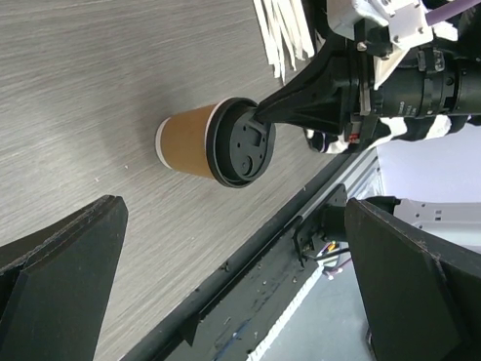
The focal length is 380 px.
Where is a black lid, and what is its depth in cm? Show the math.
Position in the image: (238, 142)
Endpoints: (232, 186), (247, 98)
Apparent span = √((247 − 232)² + (186 − 98)²) = 89 px
Actual span ≈ 8.5 cm
Distance from the camera = focal length × actual span / apparent span = 380 × 8.5 / 89 = 36.3 cm
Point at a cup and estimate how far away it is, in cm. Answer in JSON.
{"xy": [217, 141], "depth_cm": 34.7}
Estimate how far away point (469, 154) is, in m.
0.816
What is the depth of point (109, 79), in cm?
37.5
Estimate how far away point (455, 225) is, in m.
0.511
